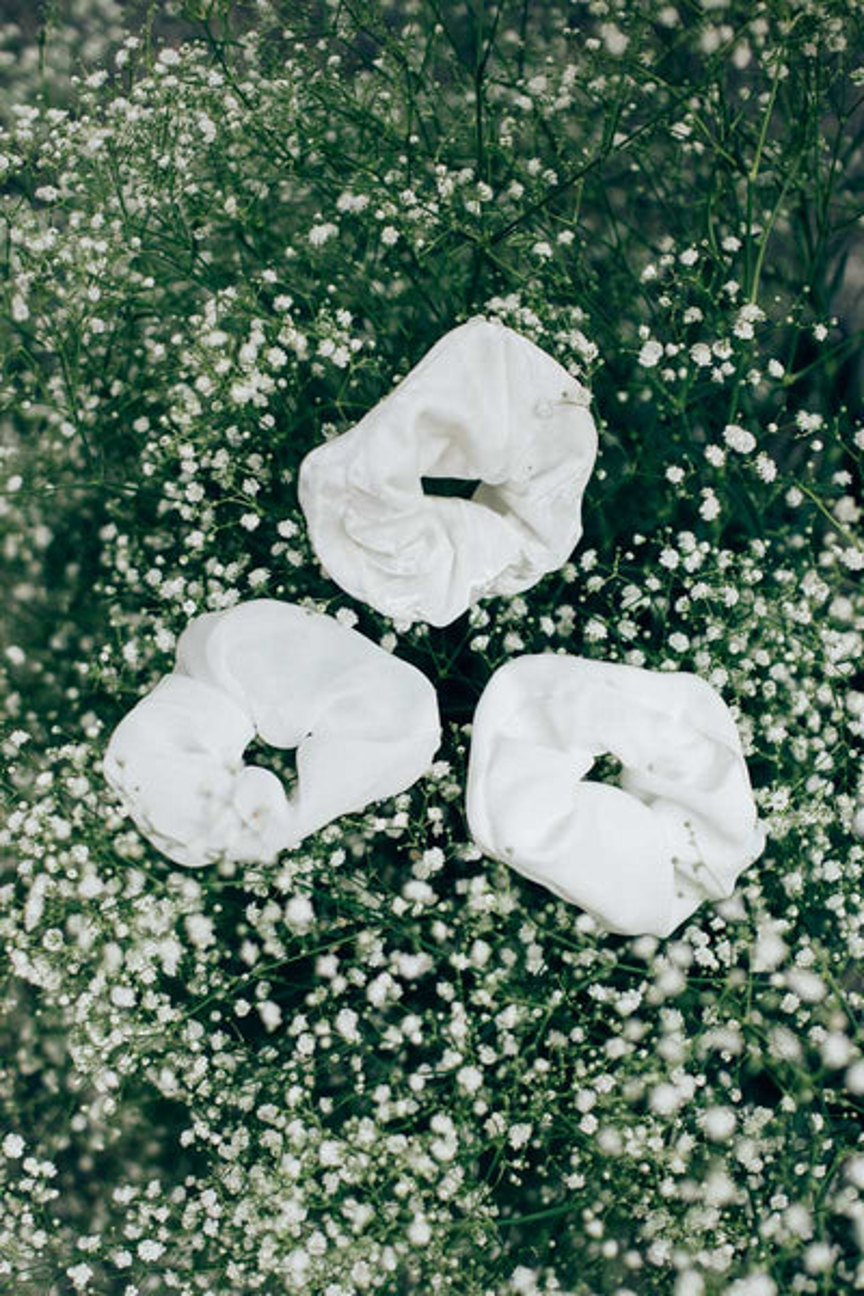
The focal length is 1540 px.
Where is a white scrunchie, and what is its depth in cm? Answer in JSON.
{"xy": [284, 707], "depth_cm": 52.7}
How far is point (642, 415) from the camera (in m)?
0.58
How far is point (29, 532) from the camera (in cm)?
63.7
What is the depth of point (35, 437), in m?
0.64
